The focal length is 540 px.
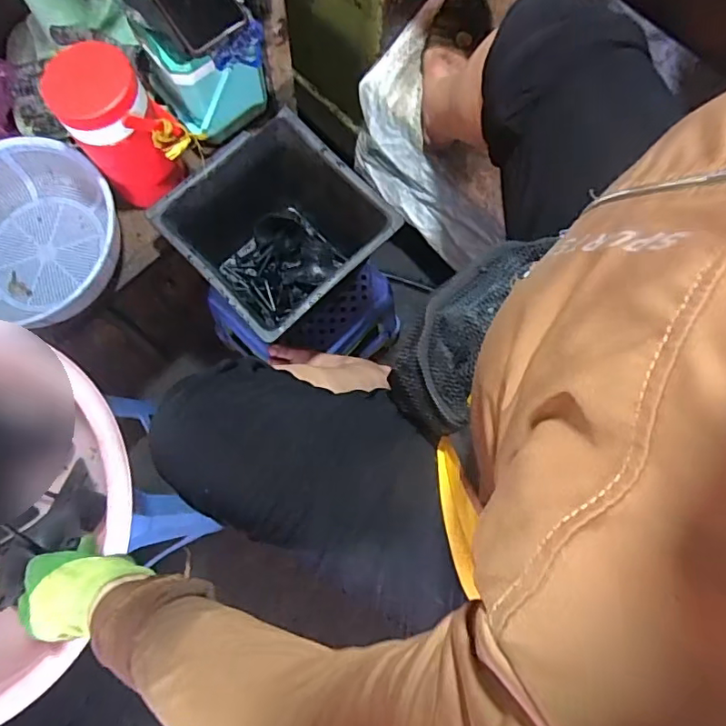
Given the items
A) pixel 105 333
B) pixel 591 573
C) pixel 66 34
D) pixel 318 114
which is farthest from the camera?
pixel 318 114

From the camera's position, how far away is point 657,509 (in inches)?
5.49

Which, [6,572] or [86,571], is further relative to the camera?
[6,572]

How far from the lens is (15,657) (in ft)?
2.028

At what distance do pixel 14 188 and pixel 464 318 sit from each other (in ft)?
2.416

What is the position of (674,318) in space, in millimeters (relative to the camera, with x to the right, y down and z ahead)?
(88, -13, 161)

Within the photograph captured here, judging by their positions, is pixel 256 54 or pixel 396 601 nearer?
pixel 396 601

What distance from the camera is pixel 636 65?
464 millimetres

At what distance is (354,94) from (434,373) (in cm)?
88.6

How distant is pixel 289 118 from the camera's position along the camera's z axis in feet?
2.397

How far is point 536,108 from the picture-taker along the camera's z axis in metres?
0.482

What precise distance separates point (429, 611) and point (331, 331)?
54.4 centimetres

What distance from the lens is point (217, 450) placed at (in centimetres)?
46.1

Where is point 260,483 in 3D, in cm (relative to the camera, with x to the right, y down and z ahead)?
(-8.8, 10.2, 45.5)

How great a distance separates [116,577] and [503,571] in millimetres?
367

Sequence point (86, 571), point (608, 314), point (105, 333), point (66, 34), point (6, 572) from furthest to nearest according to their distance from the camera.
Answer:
point (105, 333), point (66, 34), point (6, 572), point (86, 571), point (608, 314)

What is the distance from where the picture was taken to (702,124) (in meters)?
0.250

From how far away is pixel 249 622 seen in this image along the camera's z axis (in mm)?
368

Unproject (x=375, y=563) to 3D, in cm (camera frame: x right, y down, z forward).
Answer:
(0.9, 16.1, 44.0)

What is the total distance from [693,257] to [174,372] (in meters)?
1.120

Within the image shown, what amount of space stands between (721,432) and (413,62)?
3.214ft

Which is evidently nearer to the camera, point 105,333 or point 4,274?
point 4,274

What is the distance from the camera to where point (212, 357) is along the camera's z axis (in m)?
1.214
